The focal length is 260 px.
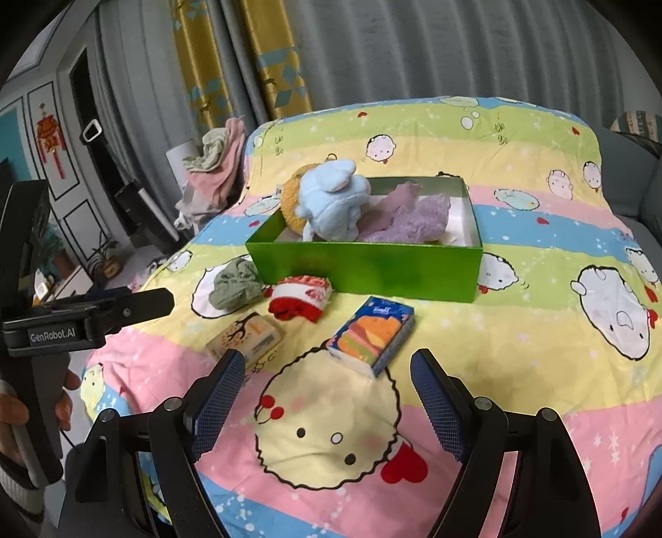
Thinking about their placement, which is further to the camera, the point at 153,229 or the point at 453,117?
the point at 153,229

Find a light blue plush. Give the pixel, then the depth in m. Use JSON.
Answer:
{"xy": [331, 198], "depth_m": 0.253}

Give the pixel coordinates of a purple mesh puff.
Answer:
[413,219]

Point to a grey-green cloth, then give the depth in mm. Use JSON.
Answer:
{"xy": [236, 283], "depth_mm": 316}

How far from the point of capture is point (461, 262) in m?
0.217

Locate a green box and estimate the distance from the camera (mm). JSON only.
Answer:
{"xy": [364, 269], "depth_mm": 266}

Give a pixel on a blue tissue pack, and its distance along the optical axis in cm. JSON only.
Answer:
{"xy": [372, 335], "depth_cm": 21.2}

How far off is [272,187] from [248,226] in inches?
7.35

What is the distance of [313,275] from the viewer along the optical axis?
0.983 feet

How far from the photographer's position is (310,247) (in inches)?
10.61

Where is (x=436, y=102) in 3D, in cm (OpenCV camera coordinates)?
(27.1, -45.3, 48.0)

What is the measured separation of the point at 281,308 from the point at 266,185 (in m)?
0.492

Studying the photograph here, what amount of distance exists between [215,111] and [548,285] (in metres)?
1.355

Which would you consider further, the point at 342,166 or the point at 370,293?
the point at 370,293

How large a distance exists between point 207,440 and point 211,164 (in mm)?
785

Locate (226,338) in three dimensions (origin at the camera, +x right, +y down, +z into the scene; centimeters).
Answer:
(-11.1, 5.9, 25.7)

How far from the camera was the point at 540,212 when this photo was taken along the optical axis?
330 mm

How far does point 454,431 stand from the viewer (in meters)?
0.065

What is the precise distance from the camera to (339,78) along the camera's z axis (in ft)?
2.477

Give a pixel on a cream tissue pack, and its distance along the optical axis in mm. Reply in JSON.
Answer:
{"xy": [244, 337], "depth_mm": 254}

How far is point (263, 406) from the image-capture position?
208mm

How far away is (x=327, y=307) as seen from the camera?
29.2 cm

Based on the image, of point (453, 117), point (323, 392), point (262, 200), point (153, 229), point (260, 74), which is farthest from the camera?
point (153, 229)
